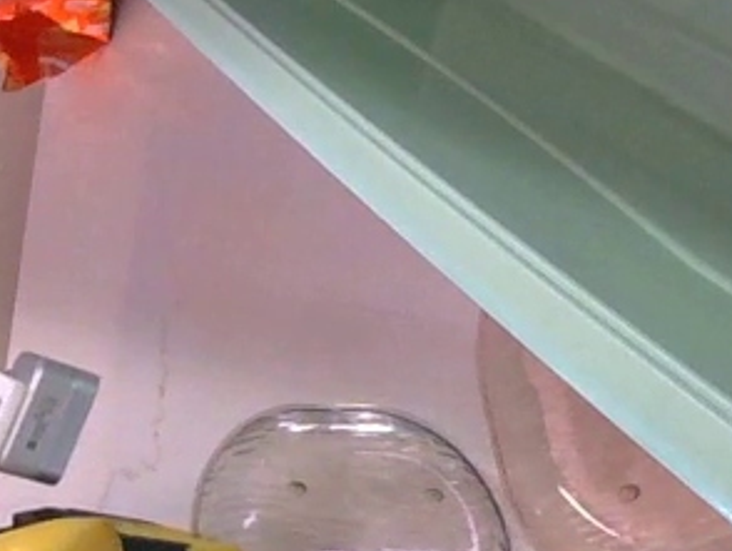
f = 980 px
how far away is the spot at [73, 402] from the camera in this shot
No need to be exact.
Its depth is about 0.38 m.
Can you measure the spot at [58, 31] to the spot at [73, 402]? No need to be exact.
About 0.32 m, straight-line.
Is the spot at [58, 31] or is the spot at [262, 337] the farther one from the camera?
I think the spot at [58, 31].
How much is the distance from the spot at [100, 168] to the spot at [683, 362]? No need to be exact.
About 0.57 m, straight-line.
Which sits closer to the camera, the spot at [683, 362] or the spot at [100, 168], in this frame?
I'd say the spot at [683, 362].
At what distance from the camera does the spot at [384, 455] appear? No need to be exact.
Close to 0.44 m.
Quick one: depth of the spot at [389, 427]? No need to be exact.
About 0.44 m from the camera.
